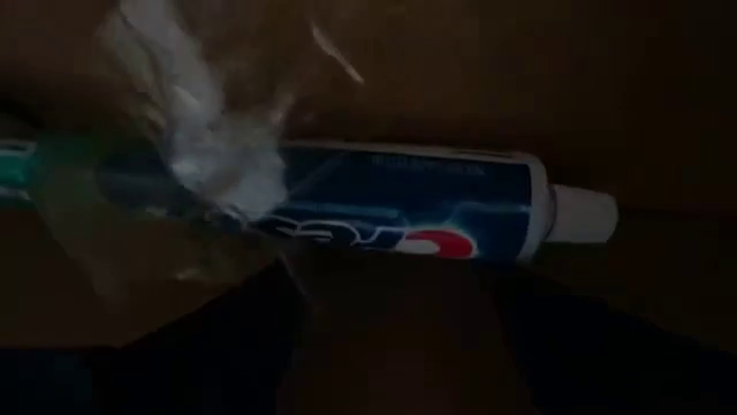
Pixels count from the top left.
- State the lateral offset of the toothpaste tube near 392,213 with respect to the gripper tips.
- left by 0.6 cm
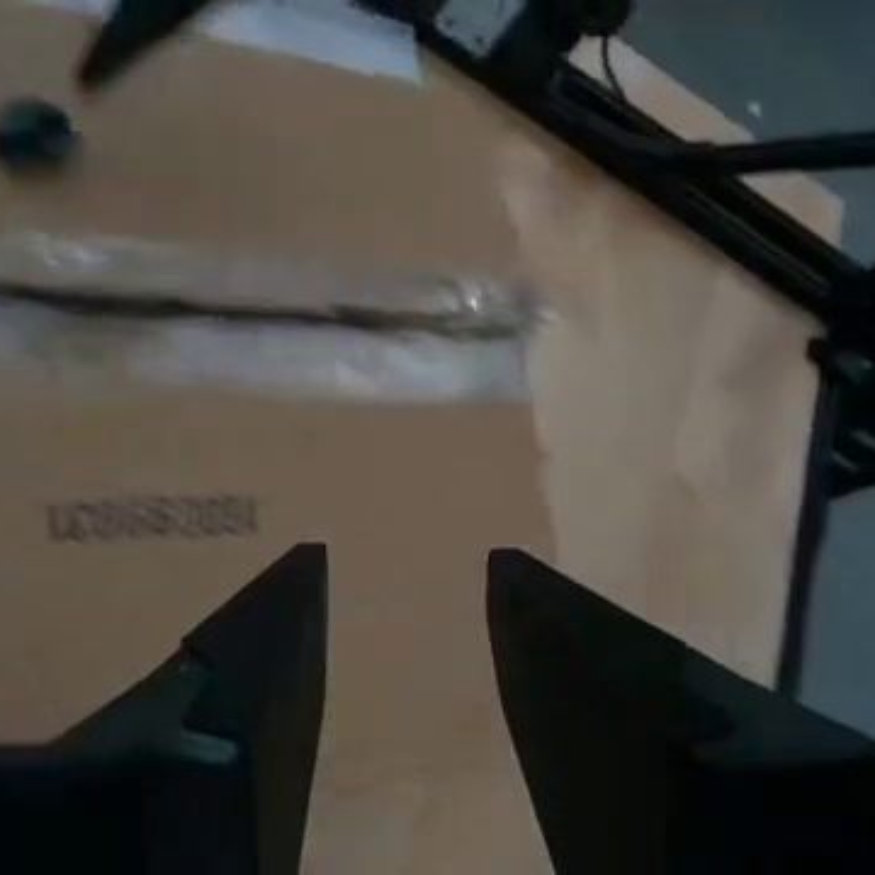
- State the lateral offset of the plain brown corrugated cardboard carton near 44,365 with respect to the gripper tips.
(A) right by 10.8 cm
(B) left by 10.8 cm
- B
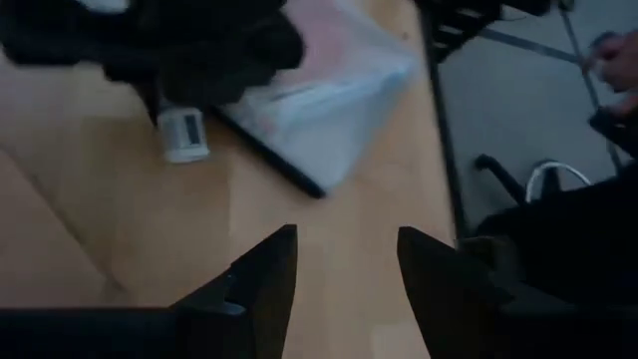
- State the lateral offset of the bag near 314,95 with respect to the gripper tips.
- left by 1.9 cm
